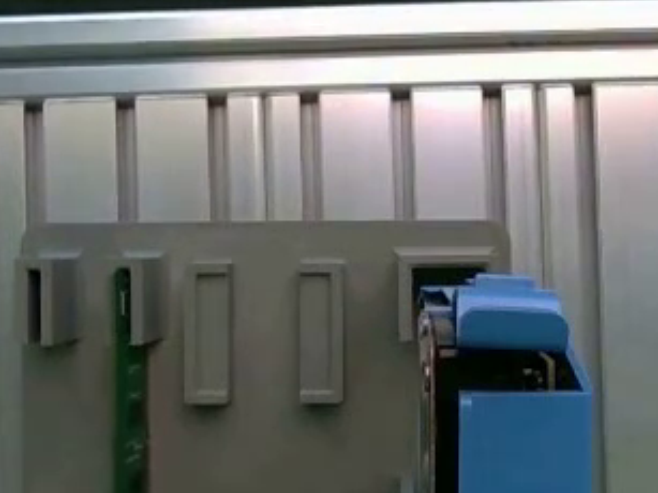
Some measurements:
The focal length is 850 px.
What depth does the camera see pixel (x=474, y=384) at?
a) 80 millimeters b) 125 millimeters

b

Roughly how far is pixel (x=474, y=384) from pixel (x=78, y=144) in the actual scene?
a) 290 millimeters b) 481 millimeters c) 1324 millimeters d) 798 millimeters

a

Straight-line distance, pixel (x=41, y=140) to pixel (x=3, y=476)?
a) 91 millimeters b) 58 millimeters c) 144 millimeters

c

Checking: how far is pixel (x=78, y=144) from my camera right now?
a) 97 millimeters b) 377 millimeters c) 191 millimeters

b

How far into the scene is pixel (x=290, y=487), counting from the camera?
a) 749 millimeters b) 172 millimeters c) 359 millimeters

c

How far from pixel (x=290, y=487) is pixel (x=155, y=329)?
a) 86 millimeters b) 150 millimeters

a

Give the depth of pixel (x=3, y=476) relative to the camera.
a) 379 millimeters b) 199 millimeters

a

